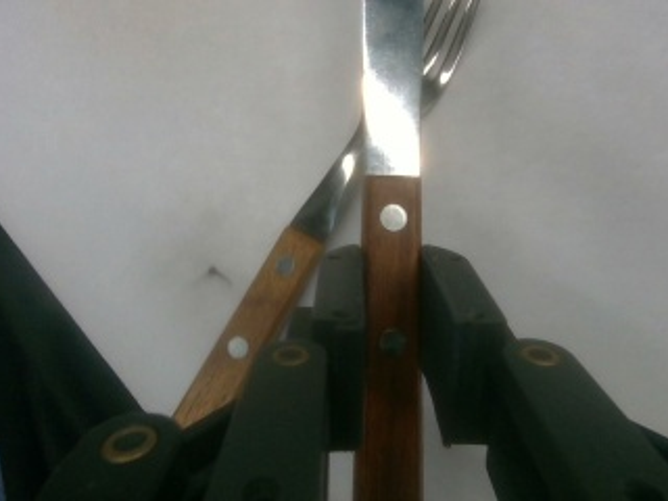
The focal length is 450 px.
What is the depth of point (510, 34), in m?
0.146
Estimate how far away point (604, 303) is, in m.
0.131
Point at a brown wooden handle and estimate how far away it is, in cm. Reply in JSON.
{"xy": [259, 316], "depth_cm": 13.1}
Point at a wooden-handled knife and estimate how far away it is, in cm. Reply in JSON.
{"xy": [389, 454], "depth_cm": 8.7}
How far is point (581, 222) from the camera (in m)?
0.135
